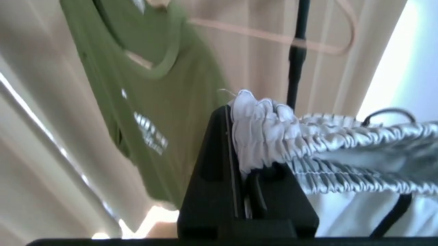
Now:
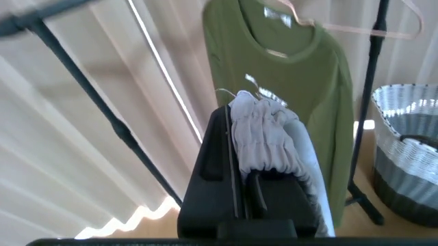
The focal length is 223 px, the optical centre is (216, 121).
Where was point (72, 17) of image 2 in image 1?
out of view
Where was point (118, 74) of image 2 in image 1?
out of view
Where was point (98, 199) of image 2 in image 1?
out of view
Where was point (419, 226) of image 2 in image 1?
out of view
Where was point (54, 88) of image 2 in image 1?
out of view
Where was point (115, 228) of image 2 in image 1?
out of view
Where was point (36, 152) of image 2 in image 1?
out of view
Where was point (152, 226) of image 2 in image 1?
out of view
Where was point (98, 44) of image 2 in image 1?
out of view
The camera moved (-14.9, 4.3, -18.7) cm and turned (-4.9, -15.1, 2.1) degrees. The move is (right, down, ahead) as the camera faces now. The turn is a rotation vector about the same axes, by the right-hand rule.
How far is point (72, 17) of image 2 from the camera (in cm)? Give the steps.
Match in image 1: out of view, so can't triangulate
Estimated depth ≈ 52.9 cm
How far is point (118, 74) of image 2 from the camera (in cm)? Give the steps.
Match in image 1: out of view, so can't triangulate
Estimated depth ≈ 64.4 cm
